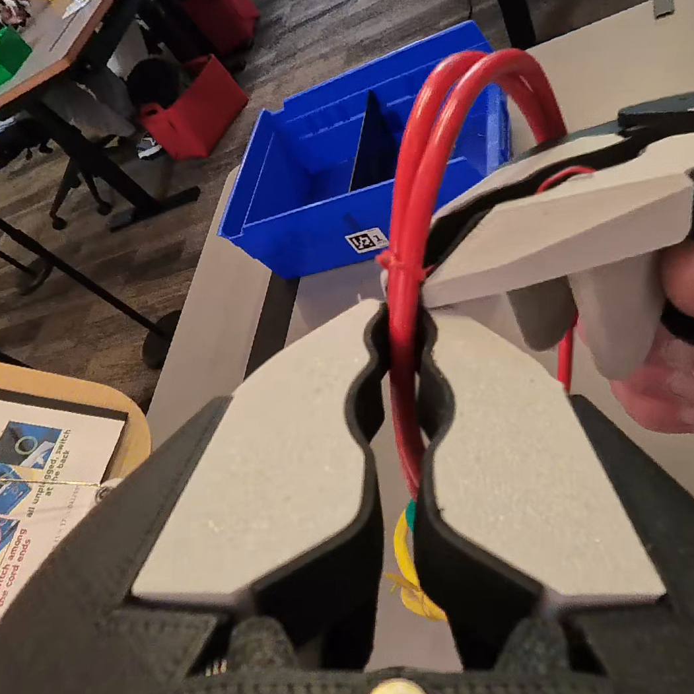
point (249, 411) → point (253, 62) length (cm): 338
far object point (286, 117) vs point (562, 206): point (286, 117)
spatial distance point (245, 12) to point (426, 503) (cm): 372
